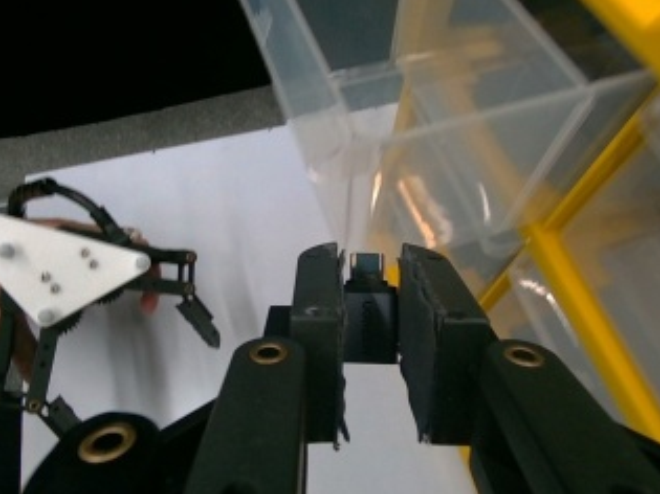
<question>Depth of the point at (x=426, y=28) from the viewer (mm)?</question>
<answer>Close to 215 millimetres.</answer>
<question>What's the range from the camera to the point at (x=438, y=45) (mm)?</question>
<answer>Approximately 211 millimetres.</answer>
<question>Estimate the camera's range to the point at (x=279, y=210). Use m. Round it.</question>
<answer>The depth is 0.45 metres.</answer>
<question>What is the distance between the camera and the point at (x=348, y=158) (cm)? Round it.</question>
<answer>Its depth is about 12 centimetres.</answer>
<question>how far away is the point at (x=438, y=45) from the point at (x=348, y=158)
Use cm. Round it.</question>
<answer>13 centimetres or so.</answer>
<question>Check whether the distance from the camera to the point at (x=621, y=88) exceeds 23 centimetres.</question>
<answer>no</answer>
